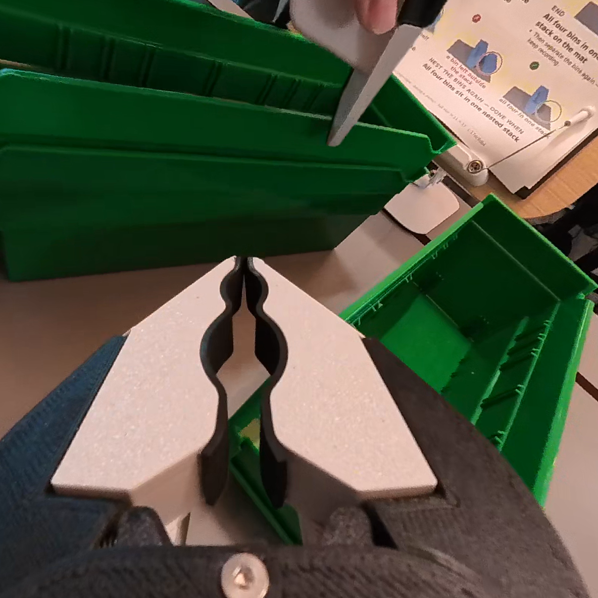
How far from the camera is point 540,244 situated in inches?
13.76

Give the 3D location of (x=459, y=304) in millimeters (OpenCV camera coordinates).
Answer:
(143, 5, 400)

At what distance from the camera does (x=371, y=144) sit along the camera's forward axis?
0.25 metres

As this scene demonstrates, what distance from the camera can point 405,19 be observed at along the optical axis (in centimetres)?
17.6

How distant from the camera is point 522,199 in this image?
0.38 m

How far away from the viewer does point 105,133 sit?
15.1 cm

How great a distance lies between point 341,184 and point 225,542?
8.57 inches

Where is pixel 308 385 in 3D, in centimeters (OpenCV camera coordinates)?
(0.1, 1.7, 8.3)

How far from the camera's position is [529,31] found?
366 mm

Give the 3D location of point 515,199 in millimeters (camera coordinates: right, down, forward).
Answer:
(184, -87, 385)

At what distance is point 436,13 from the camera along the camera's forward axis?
17.7 cm

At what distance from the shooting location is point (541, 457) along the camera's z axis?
192 mm

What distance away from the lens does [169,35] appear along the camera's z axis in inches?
8.63
